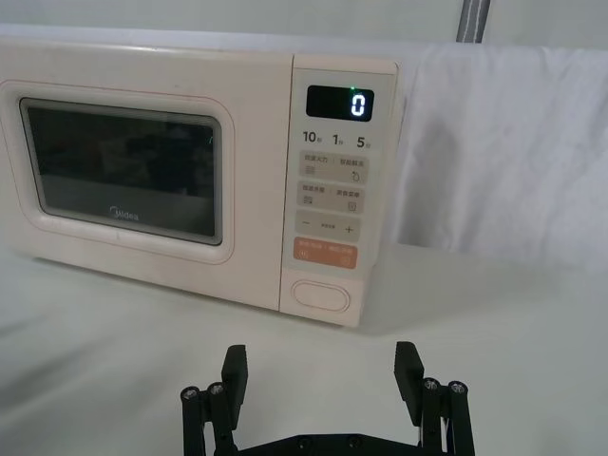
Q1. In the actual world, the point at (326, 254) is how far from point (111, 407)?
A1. 0.209 metres.

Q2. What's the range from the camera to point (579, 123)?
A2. 0.552 metres.

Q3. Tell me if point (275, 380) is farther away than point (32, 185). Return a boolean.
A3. False

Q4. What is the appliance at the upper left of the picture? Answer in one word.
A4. Microwave

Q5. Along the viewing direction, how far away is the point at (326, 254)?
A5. 0.343 metres.

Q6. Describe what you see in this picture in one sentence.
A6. A pale Midea microwave with its display lit up sits on a white surface in front of a white cloth, with the two black fingers of your gripper visible at the bottom.

